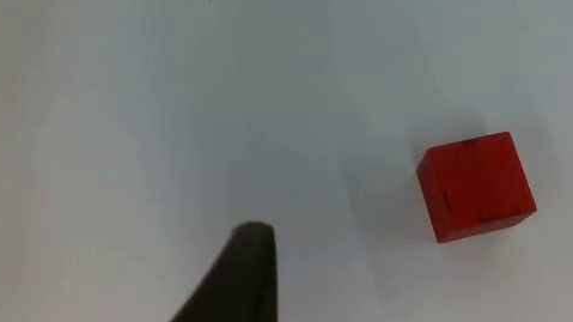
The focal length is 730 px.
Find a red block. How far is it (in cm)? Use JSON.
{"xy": [476, 187], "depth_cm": 41.4}
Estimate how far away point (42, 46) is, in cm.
50.6
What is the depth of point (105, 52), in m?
0.50
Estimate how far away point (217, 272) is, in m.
0.10
